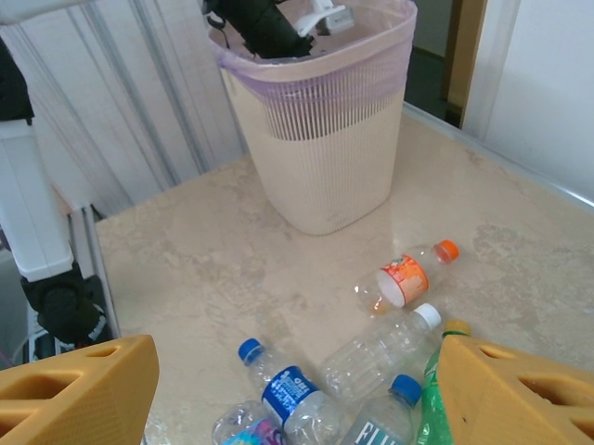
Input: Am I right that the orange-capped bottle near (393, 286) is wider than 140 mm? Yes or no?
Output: no
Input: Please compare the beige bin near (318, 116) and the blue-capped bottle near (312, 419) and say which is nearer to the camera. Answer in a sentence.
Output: Measured from the camera, the closer of the beige bin near (318, 116) and the blue-capped bottle near (312, 419) is the blue-capped bottle.
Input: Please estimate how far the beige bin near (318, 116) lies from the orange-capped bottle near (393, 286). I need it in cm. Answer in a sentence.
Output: distance from the beige bin near (318, 116) to the orange-capped bottle near (393, 286) is roughly 23.6 cm
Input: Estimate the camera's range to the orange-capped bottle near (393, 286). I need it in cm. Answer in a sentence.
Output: The range from the camera to the orange-capped bottle near (393, 286) is 47.1 cm.
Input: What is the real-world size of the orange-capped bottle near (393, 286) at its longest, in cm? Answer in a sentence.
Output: From one end to the other, the orange-capped bottle near (393, 286) is roughly 15.6 cm.
